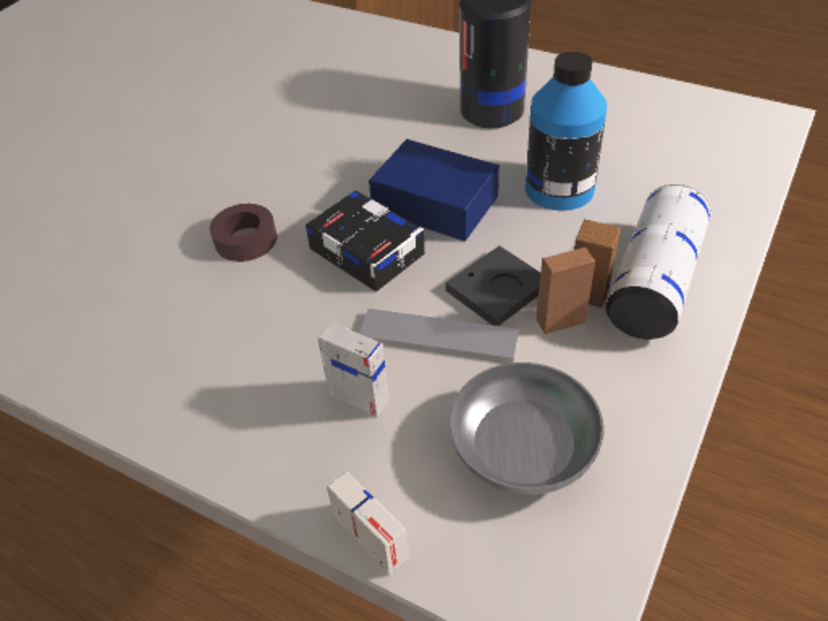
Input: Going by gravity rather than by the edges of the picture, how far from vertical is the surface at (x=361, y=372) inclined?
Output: Roughly 0 degrees
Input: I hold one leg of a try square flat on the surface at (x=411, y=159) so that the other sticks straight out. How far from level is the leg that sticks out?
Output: Roughly 90 degrees
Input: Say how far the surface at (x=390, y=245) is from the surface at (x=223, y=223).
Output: Roughly 155 mm
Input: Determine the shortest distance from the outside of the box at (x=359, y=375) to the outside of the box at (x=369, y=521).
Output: Roughly 68 mm
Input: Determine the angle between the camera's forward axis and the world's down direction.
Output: Roughly 43 degrees
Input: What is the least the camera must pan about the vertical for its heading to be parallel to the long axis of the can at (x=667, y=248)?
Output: Roughly 27 degrees
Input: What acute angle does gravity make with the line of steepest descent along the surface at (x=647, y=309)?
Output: Roughly 0 degrees
